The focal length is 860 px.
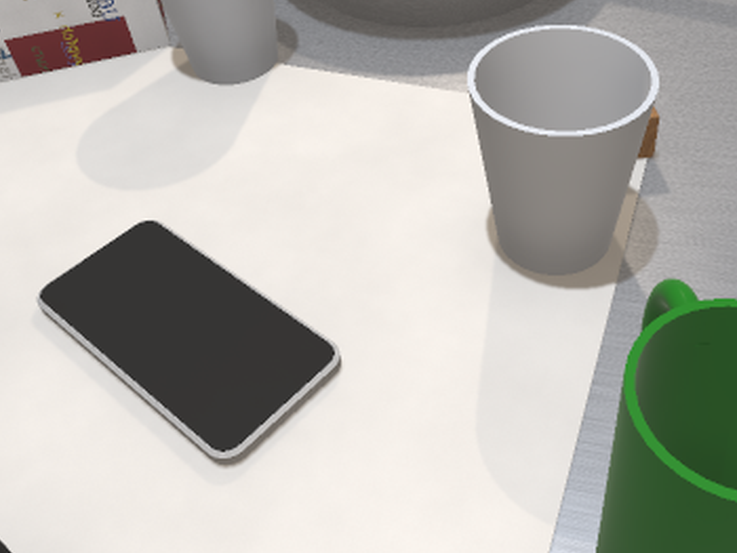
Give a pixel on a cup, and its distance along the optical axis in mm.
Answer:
(559, 171), 336 mm

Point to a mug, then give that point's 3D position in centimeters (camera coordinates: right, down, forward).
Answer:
[735,429], at (12.4, 5.2, 28.2)

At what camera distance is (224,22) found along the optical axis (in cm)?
49.1

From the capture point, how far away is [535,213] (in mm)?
362

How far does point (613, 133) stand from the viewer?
321 mm

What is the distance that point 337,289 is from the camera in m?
0.407

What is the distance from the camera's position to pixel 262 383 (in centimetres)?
36.6

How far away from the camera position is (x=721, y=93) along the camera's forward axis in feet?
1.557
